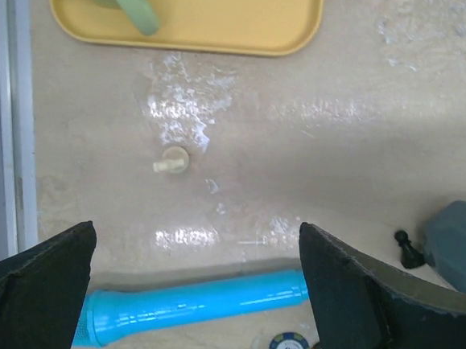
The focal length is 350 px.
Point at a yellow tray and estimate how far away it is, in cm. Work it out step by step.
Pixel: (228, 14)
Edges: (55, 16), (320, 16)
Apparent span = 320 - 55 = 265 px
True span ≈ 21.7 cm
Distance = focal length * true span / apparent span = 350 * 21.7 / 265 = 28.7 cm
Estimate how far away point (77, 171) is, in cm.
31.7
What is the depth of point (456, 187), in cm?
30.3
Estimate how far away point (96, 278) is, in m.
0.334
